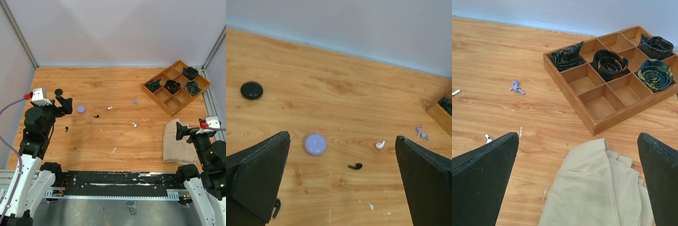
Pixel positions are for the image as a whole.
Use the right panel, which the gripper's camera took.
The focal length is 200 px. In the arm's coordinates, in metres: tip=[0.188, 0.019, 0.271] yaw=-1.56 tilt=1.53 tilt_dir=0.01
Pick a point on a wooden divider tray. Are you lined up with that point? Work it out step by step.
Wooden divider tray: pixel (571, 101)
Spot straight below the gripper: (570, 210)
Gap right in the picture ~ -0.010 m
Gap up in the picture ~ 0.248 m
Picture right, in the arm's axes = (cos(yaw), sin(yaw)) = (cos(-1.56), sin(-1.56)) = (0.011, -1.000)
Picture up, in the arm's axes = (-sin(yaw), cos(yaw)) = (1.000, 0.011)
Move = gap right * picture right + gap up * picture up = -0.010 * (0.011, -1.000) + 0.248 * (1.000, 0.011) = (0.248, 0.013) m
New position = tip + move = (0.188, 0.019) + (0.248, 0.013) = (0.436, 0.032) m
Length of the move = sqrt(0.248**2 + 0.013**2) = 0.248 m
Lined up (within 0.02 m)? 0.248 >= 0.02, so no
